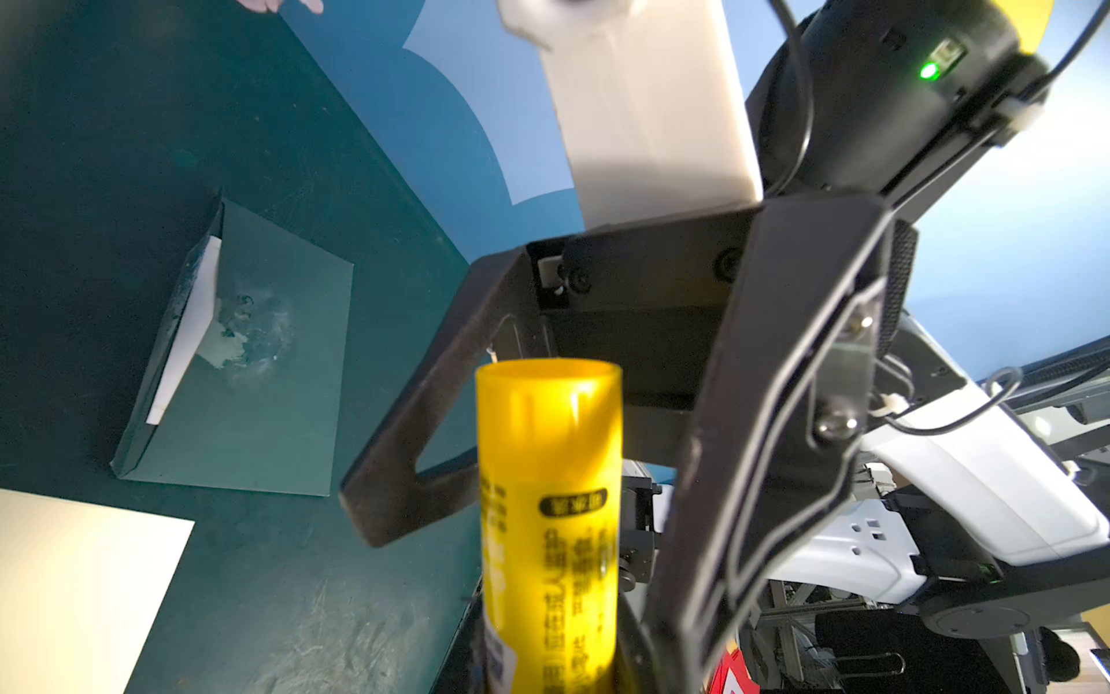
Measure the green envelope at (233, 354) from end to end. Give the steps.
Actual span ≈ 20.6 cm
Opposite edges: (219, 486), (249, 211)
Span in the image = √((249 - 219)² + (486 - 211)²) = 277 px
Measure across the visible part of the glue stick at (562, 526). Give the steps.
Actual span ≈ 2.6 cm
Opposite edges: (481, 526), (618, 526)
Span in the image = 618 - 481 = 137 px
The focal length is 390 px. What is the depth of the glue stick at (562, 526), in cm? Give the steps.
Distance = focal length · actual span / span in the image = 390 · 2.6 / 137 = 7.4 cm
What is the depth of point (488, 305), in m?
0.111
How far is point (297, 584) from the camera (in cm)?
25.1
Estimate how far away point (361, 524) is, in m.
0.092
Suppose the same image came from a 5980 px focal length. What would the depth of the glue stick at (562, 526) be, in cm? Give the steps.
Distance = focal length · actual span / span in the image = 5980 · 2.6 / 137 = 113.5 cm
